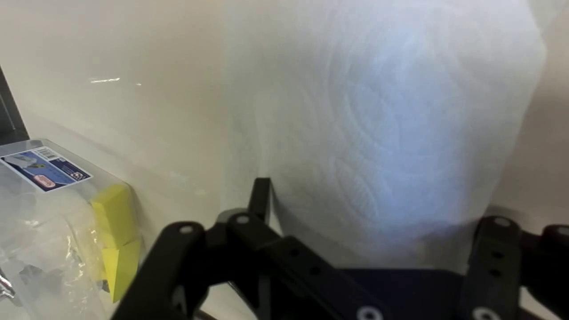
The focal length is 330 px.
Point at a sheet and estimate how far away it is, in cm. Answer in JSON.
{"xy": [400, 116], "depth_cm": 13.1}
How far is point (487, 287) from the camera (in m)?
0.077
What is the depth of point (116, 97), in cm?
26.6
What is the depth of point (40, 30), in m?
0.279
